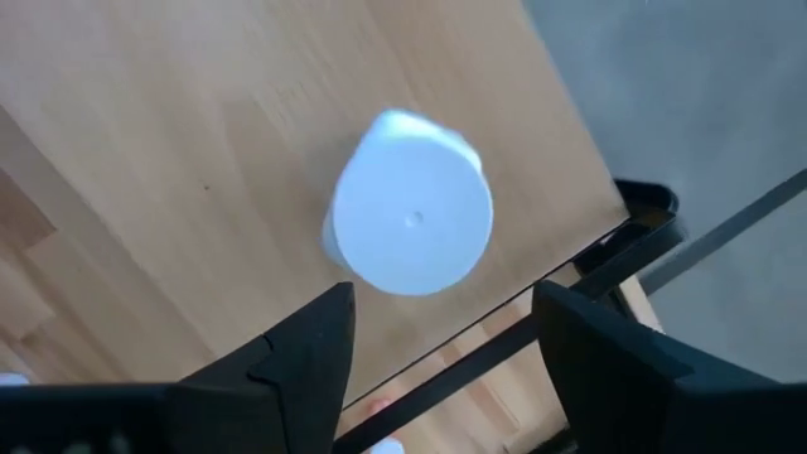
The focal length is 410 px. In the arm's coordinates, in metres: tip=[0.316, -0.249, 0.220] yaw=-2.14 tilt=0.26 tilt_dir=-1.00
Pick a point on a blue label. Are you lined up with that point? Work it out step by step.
Blue label: pixel (410, 221)
Going straight down, the gripper lands at: (418, 248)
Gap right in the image ≈ -0.013 m
Gap up in the image ≈ 0.022 m
Image right, in the arm's axes = (cos(yaw), sin(yaw)) = (cos(-2.14), sin(-2.14)) = (-0.539, -0.842)
Image up, in the arm's axes = (-sin(yaw), cos(yaw)) = (0.842, -0.539)
Move = gap right × image right + gap up × image up = -0.013 × (-0.539, -0.842) + 0.022 × (0.842, -0.539) = (0.026, -0.001) m
New position = tip + move = (0.316, -0.249) + (0.026, -0.001) = (0.342, -0.250) m
Length of the move = √(0.026² + (-0.001)²) = 0.026 m
Lined up (within 0.02 m)? 0.026 ≥ 0.02, so no
